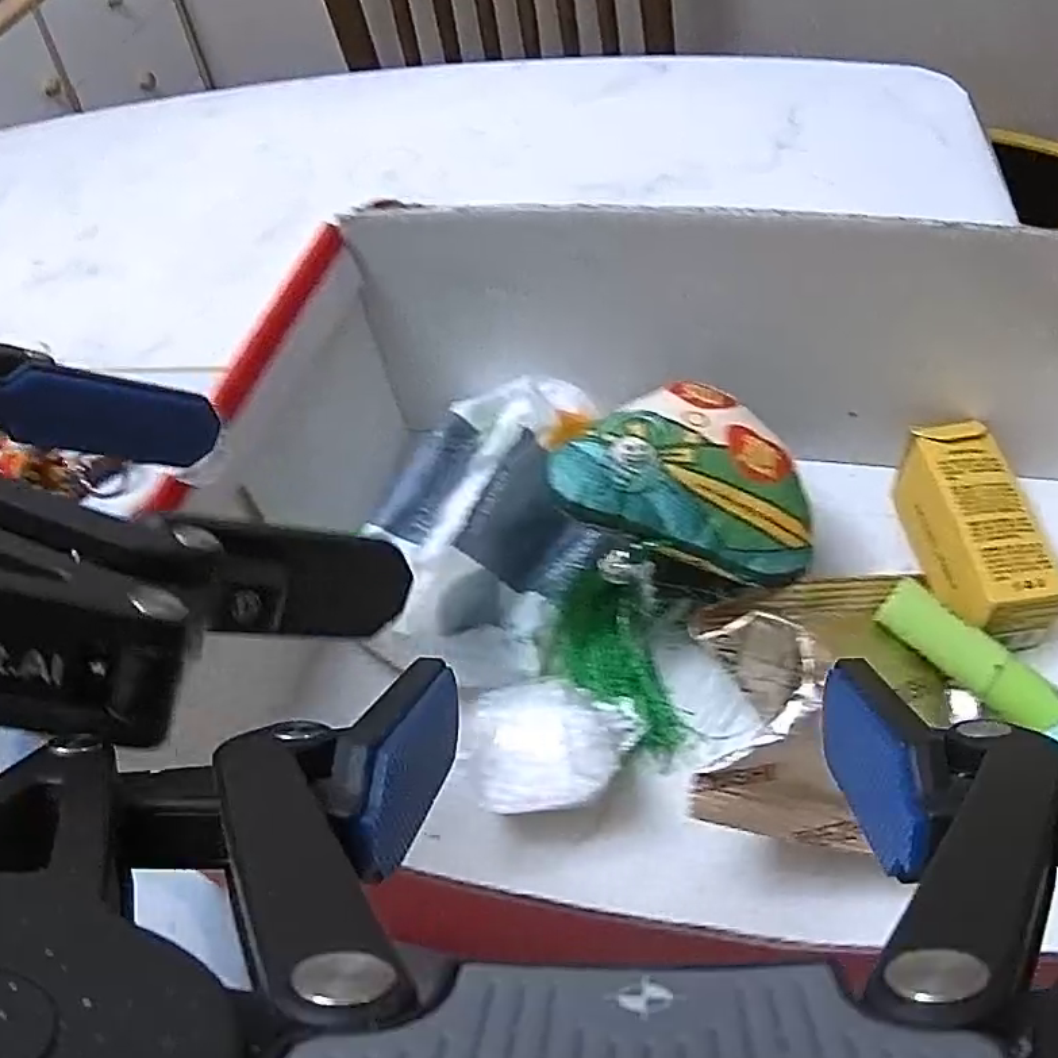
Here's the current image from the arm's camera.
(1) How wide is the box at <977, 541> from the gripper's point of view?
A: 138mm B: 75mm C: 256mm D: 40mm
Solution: D: 40mm
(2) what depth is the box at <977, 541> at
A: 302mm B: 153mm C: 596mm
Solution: A: 302mm
